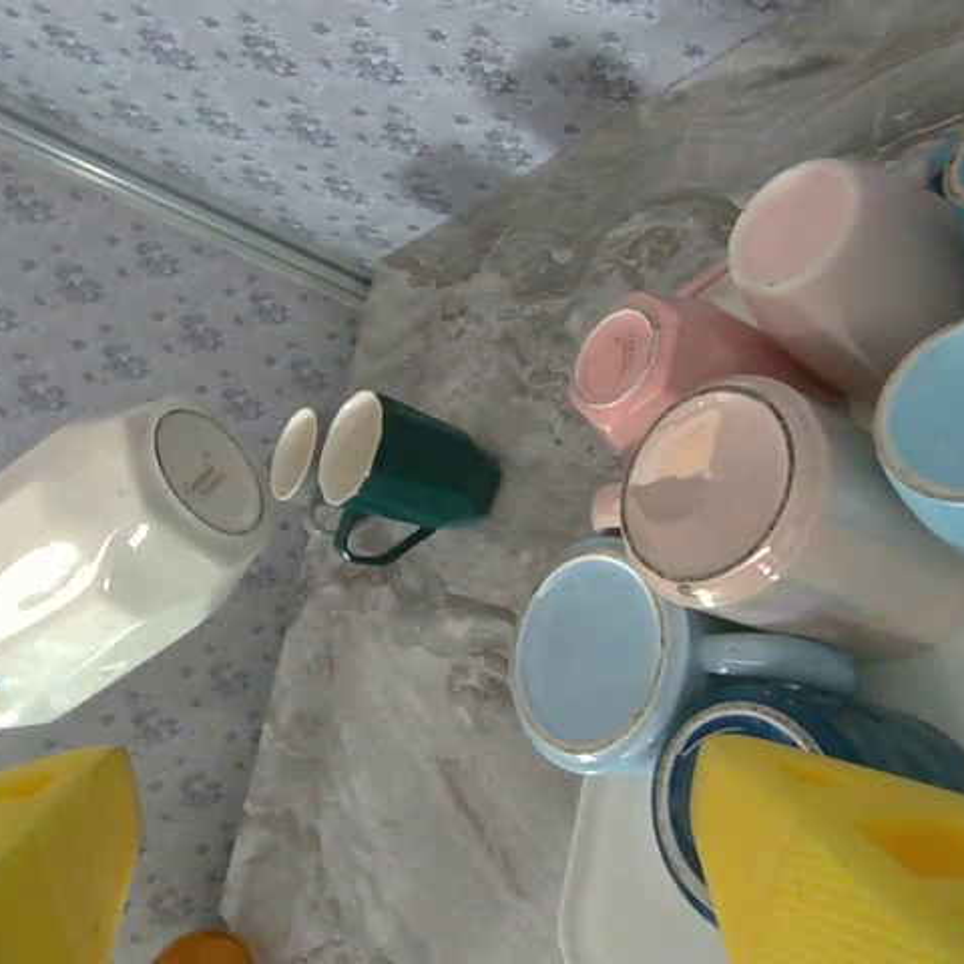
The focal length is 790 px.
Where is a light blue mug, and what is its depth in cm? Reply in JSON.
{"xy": [958, 430], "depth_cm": 22.1}
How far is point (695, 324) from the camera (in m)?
0.321
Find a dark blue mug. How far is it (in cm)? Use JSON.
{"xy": [802, 717], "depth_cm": 25.6}
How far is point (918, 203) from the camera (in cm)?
27.8
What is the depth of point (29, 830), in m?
0.070
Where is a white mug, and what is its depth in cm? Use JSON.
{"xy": [119, 531], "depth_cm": 22.1}
